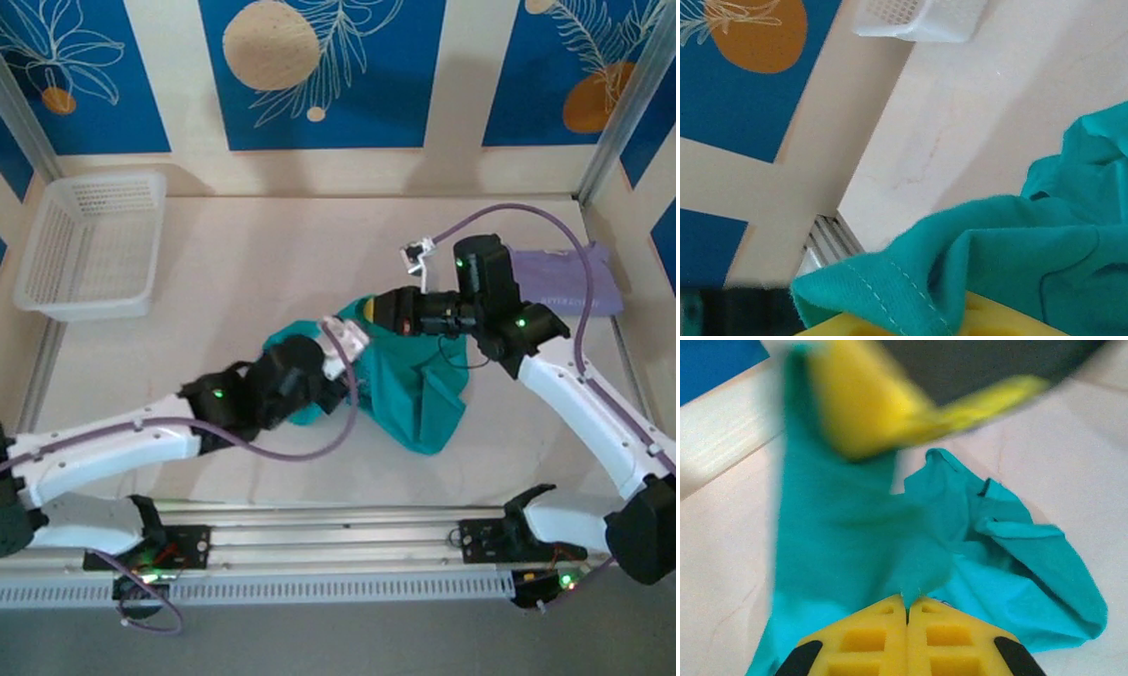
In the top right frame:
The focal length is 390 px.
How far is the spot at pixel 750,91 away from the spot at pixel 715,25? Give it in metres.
0.112
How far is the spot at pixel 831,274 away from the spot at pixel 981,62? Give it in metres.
0.497
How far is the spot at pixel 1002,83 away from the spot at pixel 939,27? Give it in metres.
0.118
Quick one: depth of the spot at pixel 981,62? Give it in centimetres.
53.0
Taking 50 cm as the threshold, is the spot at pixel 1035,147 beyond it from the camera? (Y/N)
N
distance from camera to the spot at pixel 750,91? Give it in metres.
0.675
